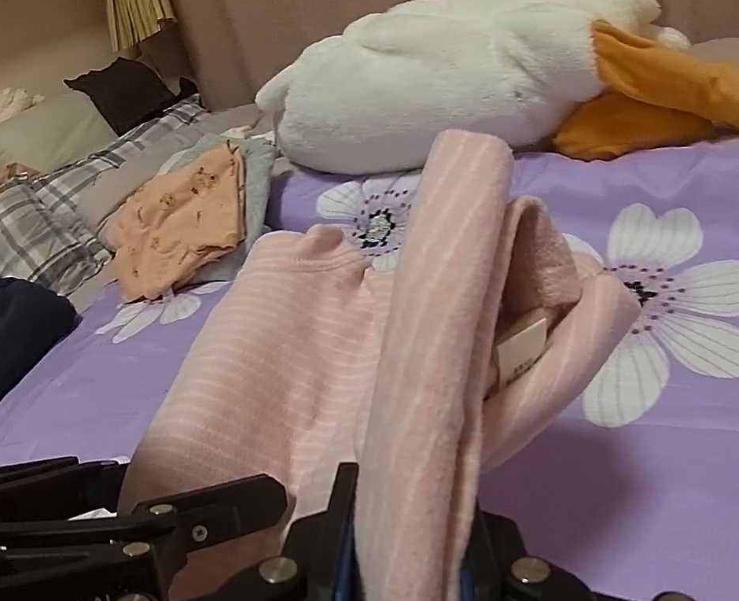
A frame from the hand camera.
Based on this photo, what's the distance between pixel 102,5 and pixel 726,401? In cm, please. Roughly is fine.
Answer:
roughly 209 cm
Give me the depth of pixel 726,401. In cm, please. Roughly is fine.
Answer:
roughly 23 cm
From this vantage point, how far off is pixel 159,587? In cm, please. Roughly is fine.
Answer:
roughly 9 cm
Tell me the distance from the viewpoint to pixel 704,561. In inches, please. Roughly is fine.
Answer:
roughly 6 in
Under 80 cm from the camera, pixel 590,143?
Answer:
yes
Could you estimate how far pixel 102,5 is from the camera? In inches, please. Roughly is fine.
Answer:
roughly 55 in
